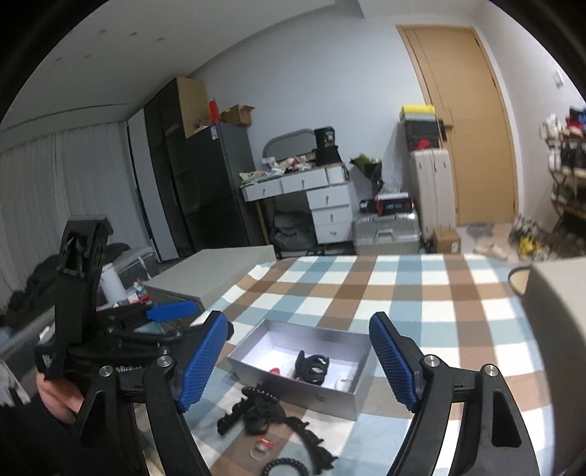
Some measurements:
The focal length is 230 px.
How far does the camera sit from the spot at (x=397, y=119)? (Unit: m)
1.640 metres
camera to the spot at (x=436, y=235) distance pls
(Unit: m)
1.336 metres
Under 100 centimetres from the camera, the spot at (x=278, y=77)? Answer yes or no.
No
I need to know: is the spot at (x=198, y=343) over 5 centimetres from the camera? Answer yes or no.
Yes
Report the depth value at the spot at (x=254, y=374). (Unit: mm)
259 millimetres
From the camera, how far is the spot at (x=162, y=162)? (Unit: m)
2.275 metres
